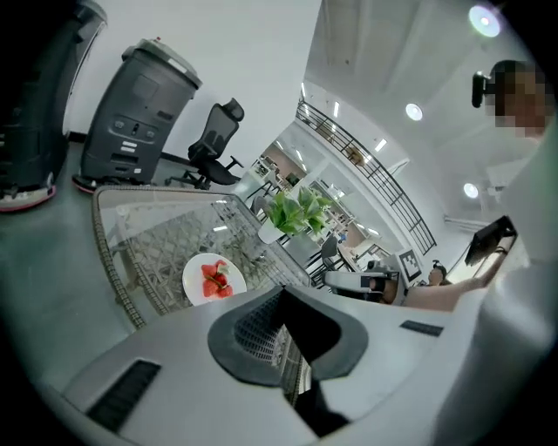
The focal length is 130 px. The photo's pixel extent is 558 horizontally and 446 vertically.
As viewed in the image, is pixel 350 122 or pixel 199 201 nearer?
pixel 199 201

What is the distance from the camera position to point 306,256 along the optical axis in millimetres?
2950

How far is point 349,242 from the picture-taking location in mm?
4950

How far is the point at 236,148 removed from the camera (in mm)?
2189

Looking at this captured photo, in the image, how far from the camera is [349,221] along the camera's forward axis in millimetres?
4285

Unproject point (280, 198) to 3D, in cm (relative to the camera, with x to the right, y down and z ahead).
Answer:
(-0.1, -10.2, 53.4)

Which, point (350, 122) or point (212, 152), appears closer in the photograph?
point (212, 152)

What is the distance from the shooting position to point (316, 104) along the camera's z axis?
4.006 meters

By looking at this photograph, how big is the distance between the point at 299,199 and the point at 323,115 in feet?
17.842

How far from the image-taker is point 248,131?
6.662 ft

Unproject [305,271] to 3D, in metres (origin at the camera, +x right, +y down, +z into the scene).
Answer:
(0.134, 0.259, 0.673)

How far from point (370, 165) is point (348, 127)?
1.705 meters

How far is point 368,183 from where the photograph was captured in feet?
12.720

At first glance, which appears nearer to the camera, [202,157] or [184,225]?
[184,225]

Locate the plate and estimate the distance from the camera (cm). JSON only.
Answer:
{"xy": [193, 280], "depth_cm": 23.8}

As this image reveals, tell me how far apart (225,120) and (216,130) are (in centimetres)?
15.4

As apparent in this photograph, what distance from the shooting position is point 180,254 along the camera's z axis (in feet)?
0.828

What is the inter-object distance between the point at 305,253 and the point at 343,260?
1252mm
